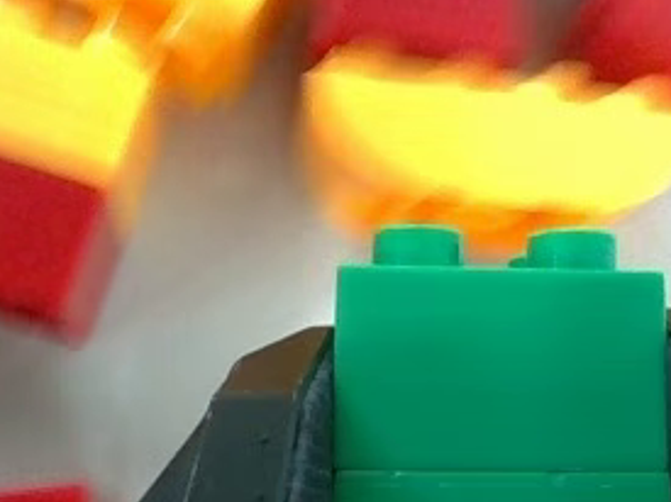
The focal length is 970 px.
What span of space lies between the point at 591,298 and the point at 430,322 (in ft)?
0.05

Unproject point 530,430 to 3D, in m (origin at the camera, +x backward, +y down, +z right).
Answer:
(-0.087, 0.016, 0.018)

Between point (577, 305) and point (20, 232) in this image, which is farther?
point (20, 232)

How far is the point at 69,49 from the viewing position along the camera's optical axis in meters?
0.14

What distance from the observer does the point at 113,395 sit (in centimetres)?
14.7

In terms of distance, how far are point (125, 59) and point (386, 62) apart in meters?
0.04

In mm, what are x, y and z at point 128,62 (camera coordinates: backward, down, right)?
(-140, -27, -29)

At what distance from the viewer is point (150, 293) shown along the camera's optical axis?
0.498 ft

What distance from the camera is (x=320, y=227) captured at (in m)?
0.16

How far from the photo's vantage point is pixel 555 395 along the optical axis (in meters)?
0.09

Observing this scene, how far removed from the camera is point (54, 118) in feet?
0.44

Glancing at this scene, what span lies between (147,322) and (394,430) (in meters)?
0.07

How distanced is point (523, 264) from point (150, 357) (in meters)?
0.07

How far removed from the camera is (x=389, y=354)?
89 mm

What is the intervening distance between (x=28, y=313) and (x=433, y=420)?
0.07 metres

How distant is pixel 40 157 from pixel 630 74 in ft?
0.30

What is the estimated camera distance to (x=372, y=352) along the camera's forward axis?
3.50 inches

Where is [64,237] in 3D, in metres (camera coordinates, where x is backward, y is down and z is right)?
(-0.131, -0.002, -0.035)

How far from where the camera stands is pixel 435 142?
14.1 cm
